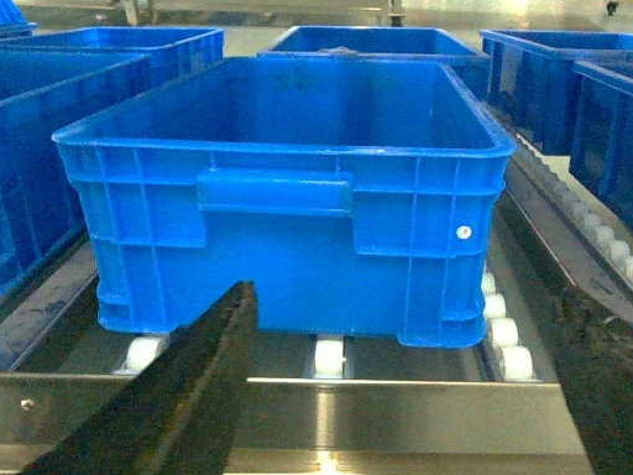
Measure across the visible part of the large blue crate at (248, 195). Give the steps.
True size ≈ 29.0 cm
Opposite edges: (75, 187), (492, 207)
Size in pixels = √((492 − 75)² + (207 − 187)²) = 417 px
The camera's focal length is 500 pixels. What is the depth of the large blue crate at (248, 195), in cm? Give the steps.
Depth = focal length × true size / size in pixels = 500 × 29.0 / 417 = 34.8 cm
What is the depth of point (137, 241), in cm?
35.6
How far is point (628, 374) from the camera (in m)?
0.074
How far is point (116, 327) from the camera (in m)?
0.385
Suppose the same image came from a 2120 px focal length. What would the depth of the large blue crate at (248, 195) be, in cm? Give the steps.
Depth = focal length × true size / size in pixels = 2120 × 29.0 / 417 = 147.4 cm
